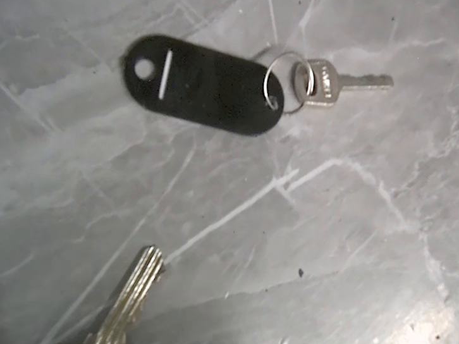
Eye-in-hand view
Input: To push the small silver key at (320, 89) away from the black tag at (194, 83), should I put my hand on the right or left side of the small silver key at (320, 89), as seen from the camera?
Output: Left.
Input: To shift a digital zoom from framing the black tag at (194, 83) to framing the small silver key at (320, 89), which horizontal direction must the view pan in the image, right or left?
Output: Right.
